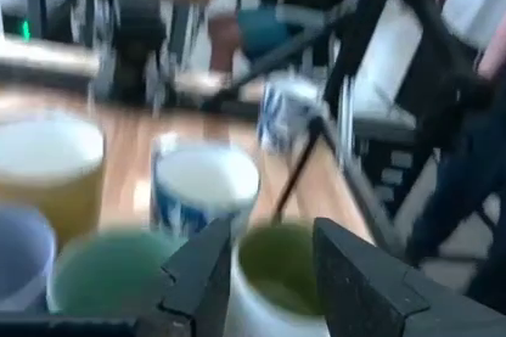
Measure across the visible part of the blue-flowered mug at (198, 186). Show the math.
True size ≈ 8.3 cm
Endpoints: (150, 186), (259, 188)
Apparent size = √((259 − 150)² + (188 − 186)²) = 109 px
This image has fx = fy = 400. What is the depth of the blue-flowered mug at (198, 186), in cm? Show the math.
Distance from the camera = focal length × true size ÷ apparent size = 400 × 8.3 ÷ 109 = 30.5 cm
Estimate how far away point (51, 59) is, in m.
0.75
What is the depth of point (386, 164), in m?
0.79
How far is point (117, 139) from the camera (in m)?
0.59
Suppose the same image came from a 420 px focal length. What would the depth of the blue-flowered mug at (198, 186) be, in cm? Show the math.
Distance from the camera = focal length × true size ÷ apparent size = 420 × 8.3 ÷ 109 = 32.0 cm
